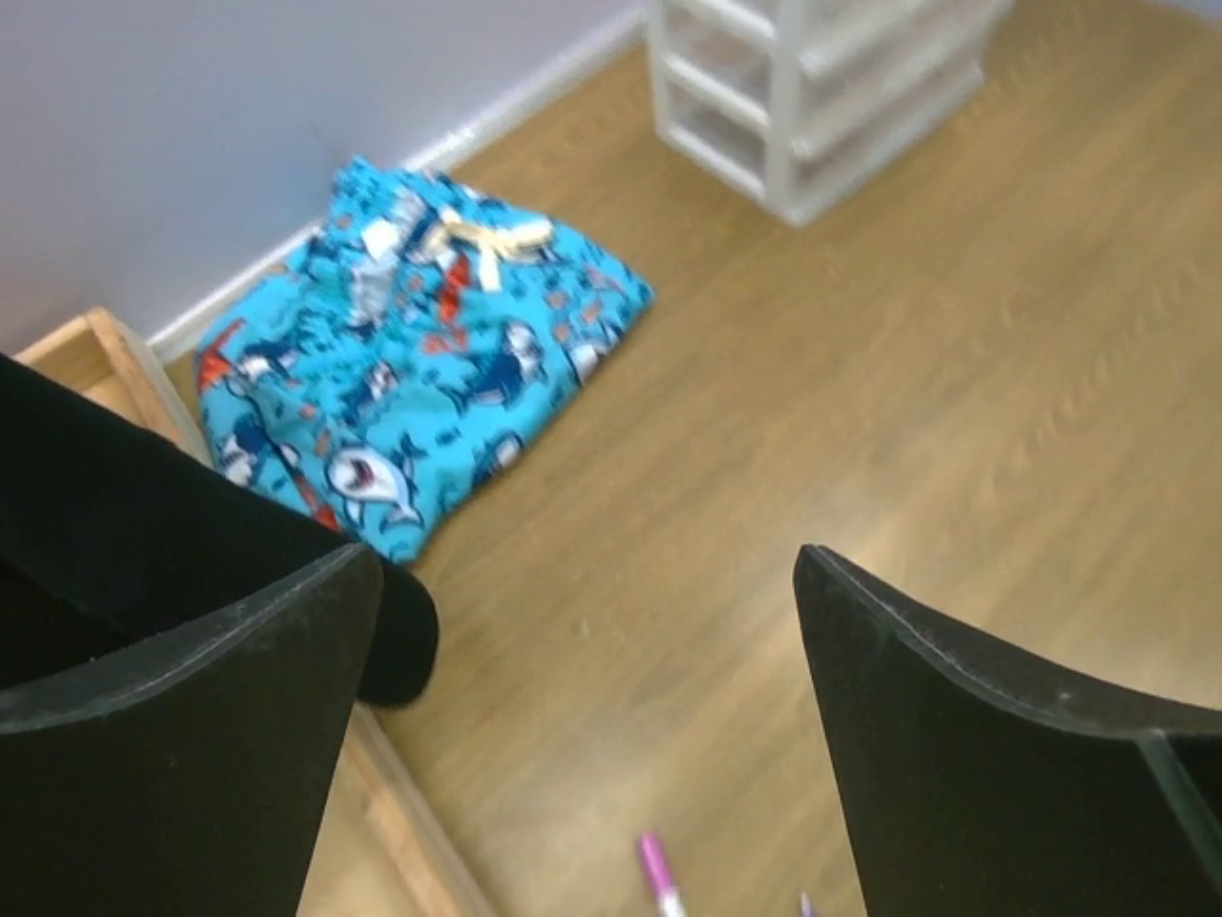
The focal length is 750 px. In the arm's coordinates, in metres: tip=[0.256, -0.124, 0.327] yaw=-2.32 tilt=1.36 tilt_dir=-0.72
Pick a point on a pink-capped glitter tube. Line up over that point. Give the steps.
Pink-capped glitter tube: at (655, 864)
Going straight down, the gripper lands at: (682, 757)
Error right in the picture ~ -0.016 m
Error up in the picture ~ -0.055 m
Picture right, in the arm's axes = (cos(yaw), sin(yaw)) = (cos(-2.32), sin(-2.32)) = (-0.681, -0.732)
Picture up, in the arm's axes = (-sin(yaw), cos(yaw)) = (0.732, -0.681)
Move = error right * picture right + error up * picture up = -0.016 * (-0.681, -0.732) + (-0.055) * (0.732, -0.681) = (-0.029, 0.049) m
Target = tip + move = (0.256, -0.124) + (-0.029, 0.049) = (0.227, -0.075) m
Length of the move = sqrt((-0.029)**2 + 0.049**2) = 0.057 m
Lined up before the move (within 0.02 m)? 0.057 >= 0.02, so no
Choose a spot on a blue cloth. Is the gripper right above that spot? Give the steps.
Blue cloth: at (392, 367)
Going straight down, the gripper lands at: (682, 757)
Error right in the picture ~ -0.194 m
Error up in the picture ~ 0.262 m
Picture right, in the arm's axes = (cos(yaw), sin(yaw)) = (cos(-2.32), sin(-2.32)) = (-0.681, -0.732)
Picture up, in the arm's axes = (-sin(yaw), cos(yaw)) = (0.732, -0.681)
Move = error right * picture right + error up * picture up = -0.194 * (-0.681, -0.732) + 0.262 * (0.732, -0.681) = (0.324, -0.036) m
Target = tip + move = (0.256, -0.124) + (0.324, -0.036) = (0.580, -0.160) m
Length of the move = sqrt(0.324**2 + (-0.036)**2) = 0.326 m
Lined up (within 0.02 m)? 0.326 >= 0.02, so no
